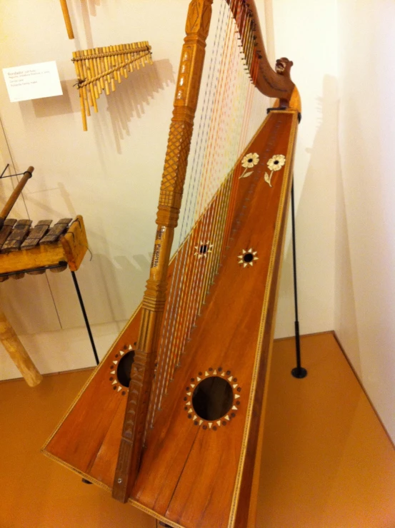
Depth of the carved rosette sound hole seen at <212, 399> from the viewer? In metres, please. Roughly is fine.
Answer: 1.3 m
Say the depth of the surface at <262, 384>. In metres, please. Roughly is fine.
Answer: 1.3 m
Depth to the wooden strip trim seen at <262, 321>, please. In metres, please. Roughly is fine.
Answer: 1.4 m
